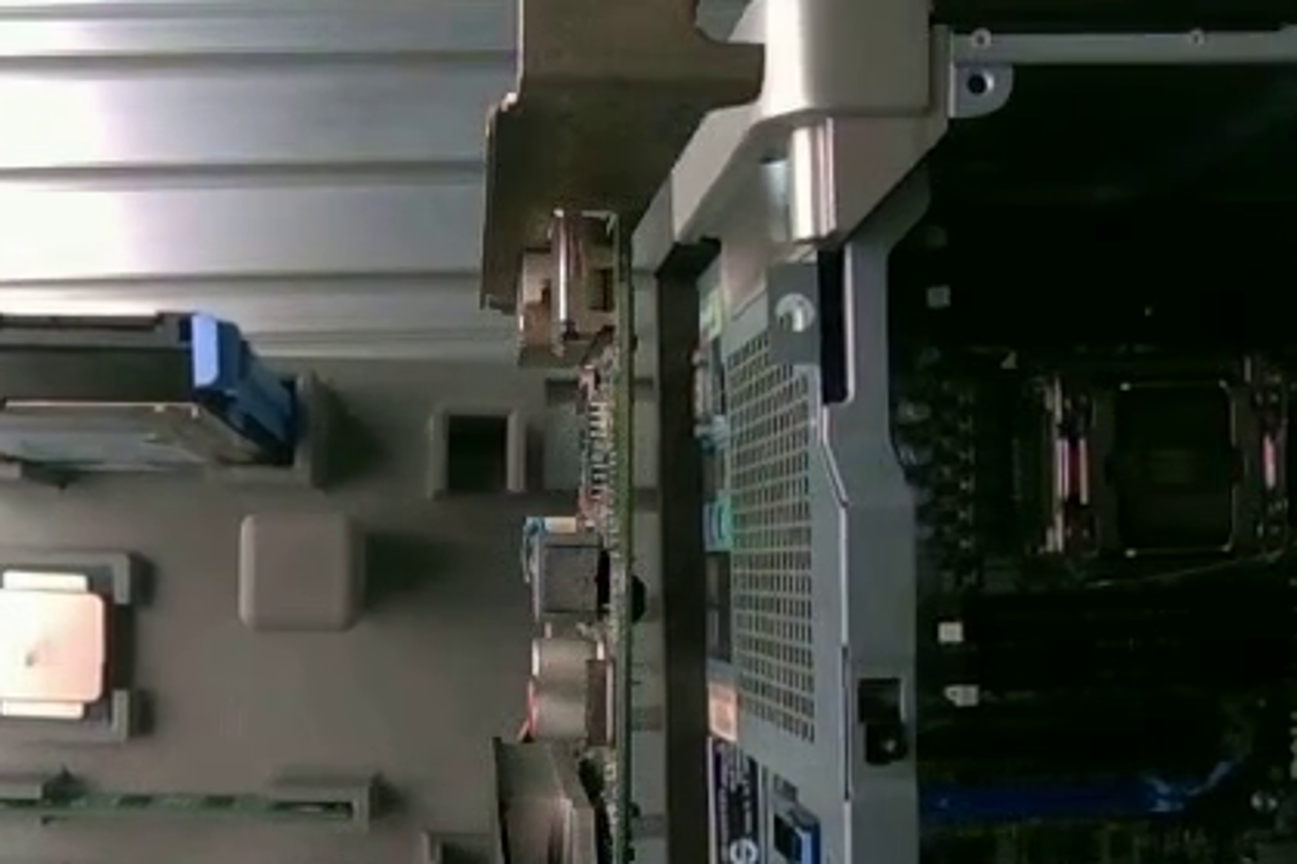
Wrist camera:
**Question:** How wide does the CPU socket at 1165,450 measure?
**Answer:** About 9 centimeters

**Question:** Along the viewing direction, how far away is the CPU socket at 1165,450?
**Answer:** About 43 centimeters

